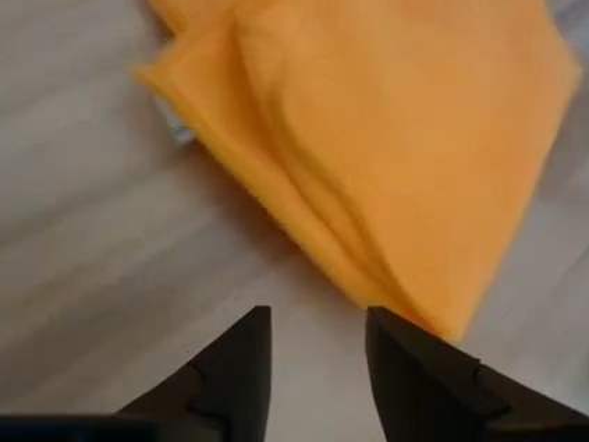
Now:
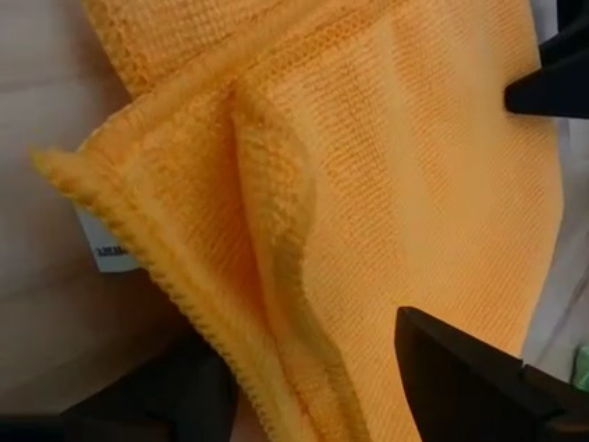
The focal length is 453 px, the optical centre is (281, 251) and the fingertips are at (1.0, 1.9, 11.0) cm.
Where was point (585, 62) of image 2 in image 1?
out of view
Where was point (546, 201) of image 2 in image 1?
[550, 66]
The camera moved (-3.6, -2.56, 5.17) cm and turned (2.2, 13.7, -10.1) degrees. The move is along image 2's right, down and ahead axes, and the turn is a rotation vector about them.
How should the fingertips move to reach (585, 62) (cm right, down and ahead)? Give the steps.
Match in image 1: out of view, so can't triangulate
Estimated depth ≈ 17.2 cm
Right of the camera ≈ 11.7 cm
Down from the camera ≈ -7.3 cm
From the fingertips = (right, down, depth) - fingertips = (11.7, -7.3, 17.2) - (1.0, 1.9, 11.0) = (10.7, -9.2, 6.2) cm
Is that point where the fingertips would close? no
